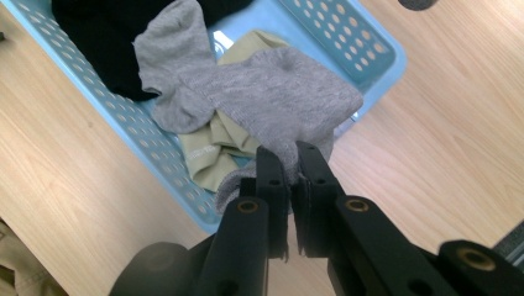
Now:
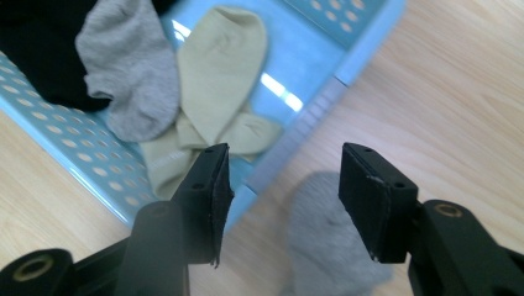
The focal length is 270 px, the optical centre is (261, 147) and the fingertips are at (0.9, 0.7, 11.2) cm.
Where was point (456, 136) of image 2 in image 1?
[428, 164]
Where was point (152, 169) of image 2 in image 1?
[190, 158]
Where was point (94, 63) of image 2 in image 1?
[146, 61]
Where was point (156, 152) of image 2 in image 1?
[192, 144]
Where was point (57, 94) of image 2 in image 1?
[118, 86]
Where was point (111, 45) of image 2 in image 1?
[165, 49]
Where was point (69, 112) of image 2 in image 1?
[124, 101]
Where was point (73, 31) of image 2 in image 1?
[132, 31]
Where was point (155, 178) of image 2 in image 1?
[192, 165]
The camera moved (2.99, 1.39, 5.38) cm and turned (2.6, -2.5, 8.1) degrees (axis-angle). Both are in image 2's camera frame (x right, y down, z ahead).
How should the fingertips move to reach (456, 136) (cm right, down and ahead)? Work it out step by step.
Same point in image 1: (428, 164)
Lens distortion: small
Without the rotation = (428, 164) rotated by (-2.6, 2.5, -8.1) degrees = (447, 152)
Disparity in y = 152 - 136 = 16 px
Pixels from centre = 152 - 147 = 5 px
Depth = (focal length * move down - pixels from centre * move ahead) / disparity = (270 * 1.39 - 5 * 5.38) / 16 = (375.3 - 26.9) / 16 = 348.4 / 16 = 21.8 cm
Right of the camera ~ 16.0 cm
Down from the camera ~ -0.9 cm
From the fingertips = (right, down, depth) - fingertips = (16.0, -0.9, 21.8) - (0.9, 0.7, 11.2) = (15.1, -1.6, 10.6) cm
Would closing now pinch that exact spot? no
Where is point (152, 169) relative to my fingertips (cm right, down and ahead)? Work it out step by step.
Same point in image 1: (190, 158)
Lens distortion: small
Without the rotation = (190, 158) rotated by (-2.6, 2.5, -8.1) degrees = (205, 179)
Disparity in x = 205 - 152 = 53 px
Pixels from centre = 205 - 261 = -56 px
Depth = (focal length * move right - pixels from centre * move ahead) / disparity = (270 * 2.99 - (-56) * 5.38) / 53 = (807.3 - (-301.28)) / 53 = 1108.58 / 53 = 20.9 cm
Right of the camera = (x - centre x) * depth / focal length = (152 - 261) * 20.9 / 270 = -8.4 cm
Down from the camera = (y - centre y) * depth / focal length = (169 - 147) * 20.9 / 270 = 1.7 cm
From the fingertips = (right, down, depth) - fingertips = (-8.4, 1.7, 20.9) - (0.9, 0.7, 11.2) = (-9.3, 1.0, 9.7) cm
Would closing now pinch that exact spot? no
